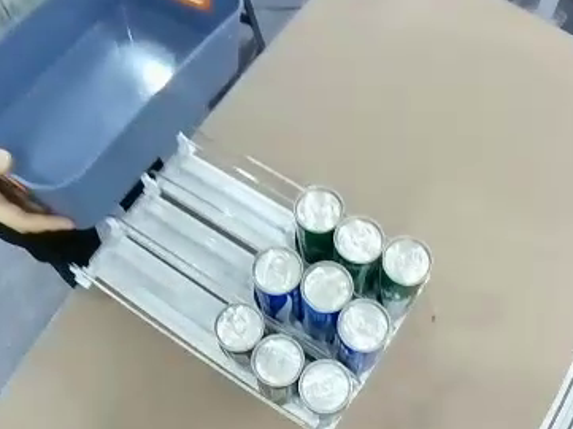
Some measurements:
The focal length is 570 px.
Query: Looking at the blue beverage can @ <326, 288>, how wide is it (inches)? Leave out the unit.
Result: 1.7
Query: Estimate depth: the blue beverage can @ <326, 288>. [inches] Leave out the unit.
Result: 21.9
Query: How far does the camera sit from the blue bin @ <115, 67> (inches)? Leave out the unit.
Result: 23.3
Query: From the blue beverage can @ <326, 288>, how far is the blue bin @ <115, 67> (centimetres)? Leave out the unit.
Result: 33.7
